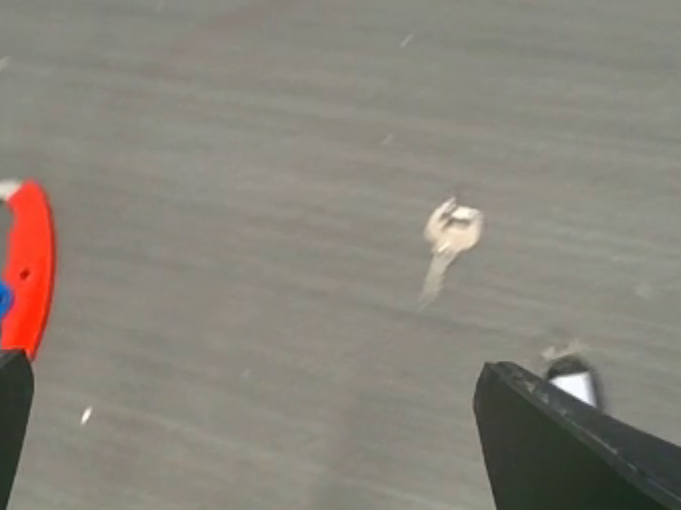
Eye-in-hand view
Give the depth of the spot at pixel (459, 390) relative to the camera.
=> 35.0 cm.
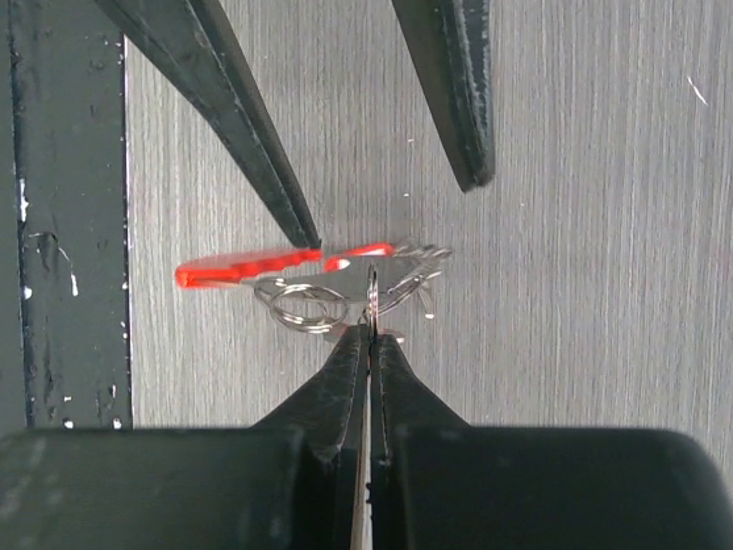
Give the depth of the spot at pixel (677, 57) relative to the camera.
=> 34.1 cm.
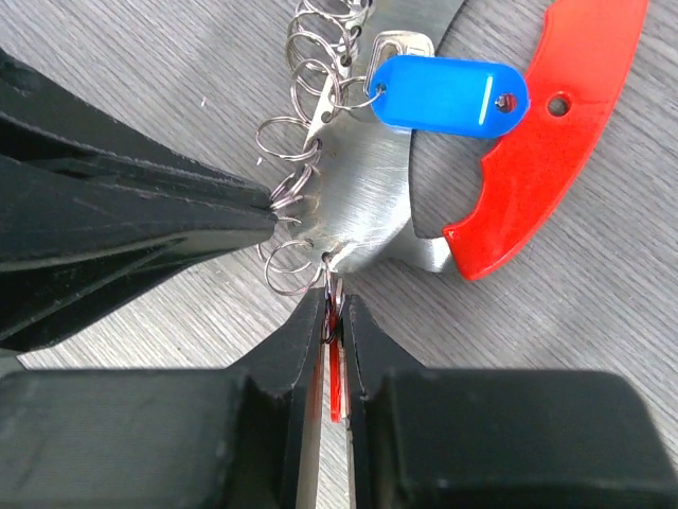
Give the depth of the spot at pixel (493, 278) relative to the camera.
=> 14.2 cm.
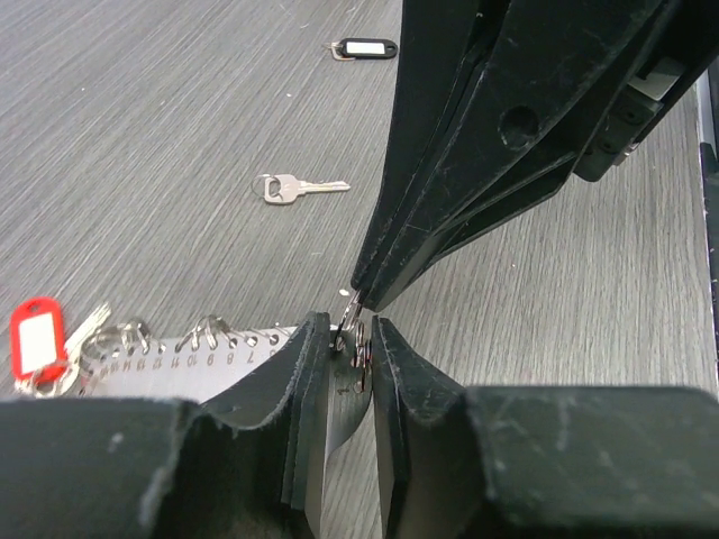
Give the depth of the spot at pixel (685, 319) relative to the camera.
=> 23.3 cm.
